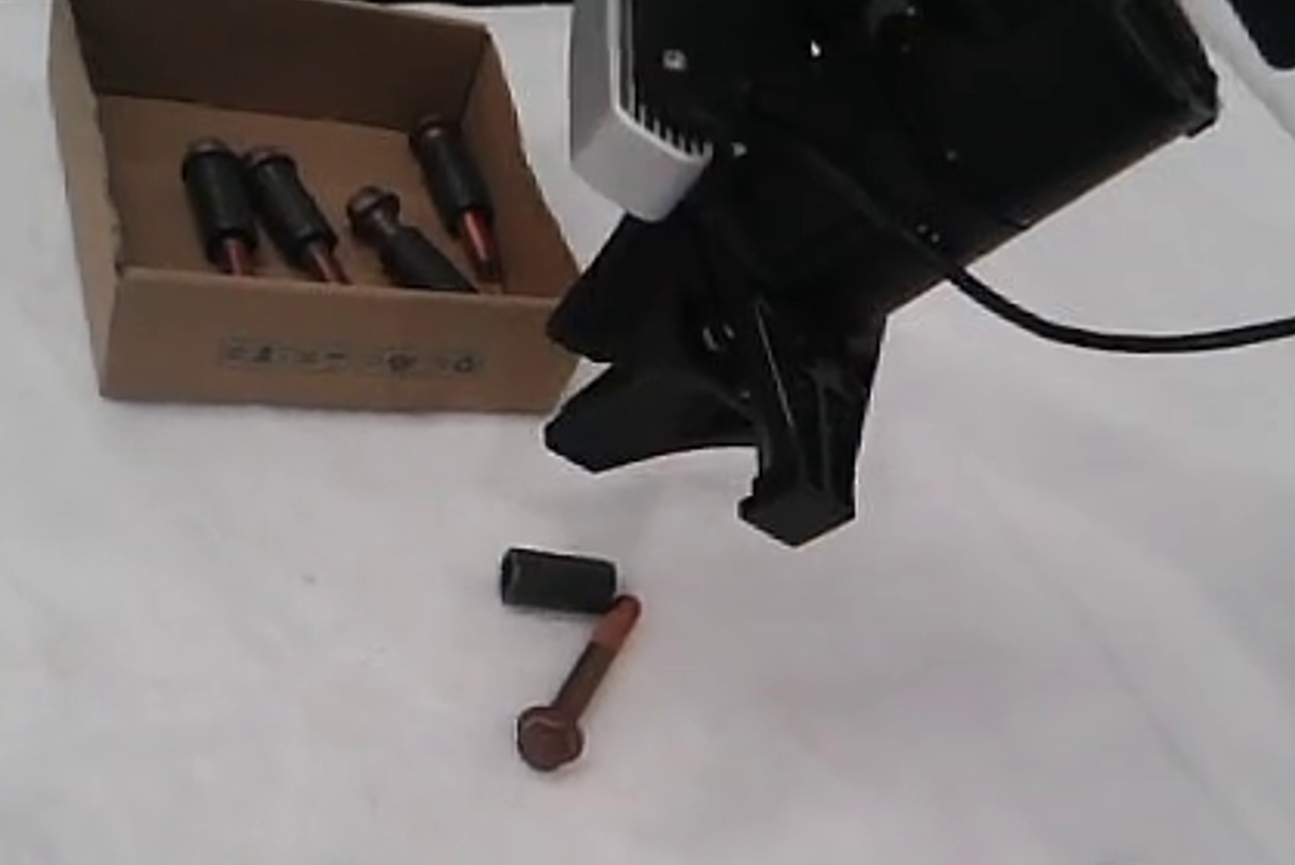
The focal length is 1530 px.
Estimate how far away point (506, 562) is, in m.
0.46
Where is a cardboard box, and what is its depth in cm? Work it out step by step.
Location: (162, 57)
Edge pixels: (67, 178), (541, 194)
Span in the image = sqrt((541 - 67)^2 + (194 - 178)^2) = 474 px
Actual span: about 15.2 cm
Distance from the camera = focal length * actual span / span in the image = 1530 * 15.2 / 474 = 49.1 cm
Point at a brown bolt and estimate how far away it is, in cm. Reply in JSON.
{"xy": [546, 730], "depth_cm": 42.5}
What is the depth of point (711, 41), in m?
0.30
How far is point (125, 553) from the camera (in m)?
0.42
